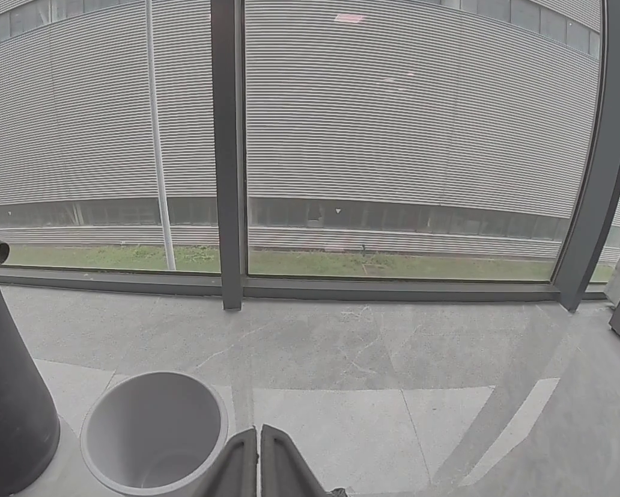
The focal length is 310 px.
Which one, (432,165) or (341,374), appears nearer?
(341,374)

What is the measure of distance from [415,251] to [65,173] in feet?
4.479

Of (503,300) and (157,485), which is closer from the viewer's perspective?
(157,485)

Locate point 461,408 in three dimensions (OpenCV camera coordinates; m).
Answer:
(0.421, 0.416, 0.752)

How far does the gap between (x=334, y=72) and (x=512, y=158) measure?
723mm

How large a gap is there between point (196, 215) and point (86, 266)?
1.843 ft

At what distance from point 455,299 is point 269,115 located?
0.969 metres

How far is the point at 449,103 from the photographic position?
968mm

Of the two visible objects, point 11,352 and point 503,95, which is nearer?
point 11,352

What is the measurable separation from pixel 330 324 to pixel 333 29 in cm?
92.7

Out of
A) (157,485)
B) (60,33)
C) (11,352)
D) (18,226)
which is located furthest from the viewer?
(18,226)

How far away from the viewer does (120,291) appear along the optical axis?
1.068m

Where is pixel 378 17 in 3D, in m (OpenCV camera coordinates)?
(0.231, -0.701, 0.837)

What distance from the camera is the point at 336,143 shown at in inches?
38.83

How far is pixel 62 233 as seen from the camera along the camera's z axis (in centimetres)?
101.9

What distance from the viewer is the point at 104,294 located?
1.043 m

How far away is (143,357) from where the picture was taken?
79.6 centimetres

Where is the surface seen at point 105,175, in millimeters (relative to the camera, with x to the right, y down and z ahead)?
(-728, -274, 958)

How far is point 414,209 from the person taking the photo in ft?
3.642

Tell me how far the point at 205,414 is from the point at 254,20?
1028 millimetres

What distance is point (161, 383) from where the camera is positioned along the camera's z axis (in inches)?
19.25

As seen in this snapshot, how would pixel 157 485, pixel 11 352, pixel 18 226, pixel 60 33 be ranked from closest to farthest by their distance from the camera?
pixel 11 352, pixel 157 485, pixel 60 33, pixel 18 226

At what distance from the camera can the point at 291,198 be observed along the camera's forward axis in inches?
41.23
